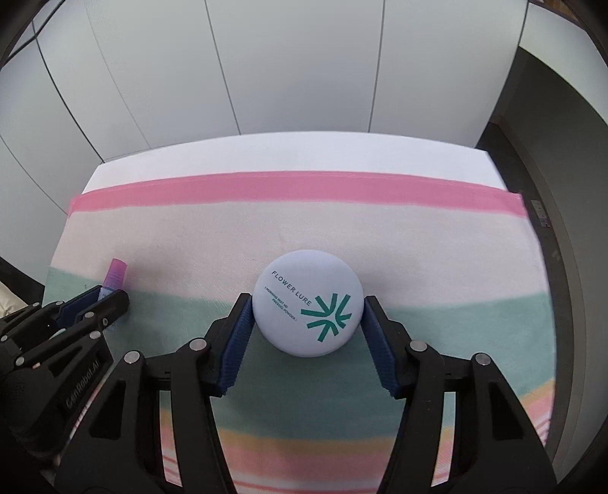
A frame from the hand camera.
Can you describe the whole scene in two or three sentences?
A black two-fingered gripper with blue inner pads holds a white item with green markings above a surface covered in pink, white, teal and orange stripes. At the left, another black gripper holds a small item with a pink end. Pale panels stand behind the striped surface.
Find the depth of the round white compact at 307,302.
It's about 0.108 m away.
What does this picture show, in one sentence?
It shows a black robotic gripper holding a white item with a green design over a striped cloth, with a second gripper at the left.
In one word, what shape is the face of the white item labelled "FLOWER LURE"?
Round
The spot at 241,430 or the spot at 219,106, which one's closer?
The spot at 241,430 sits closer.
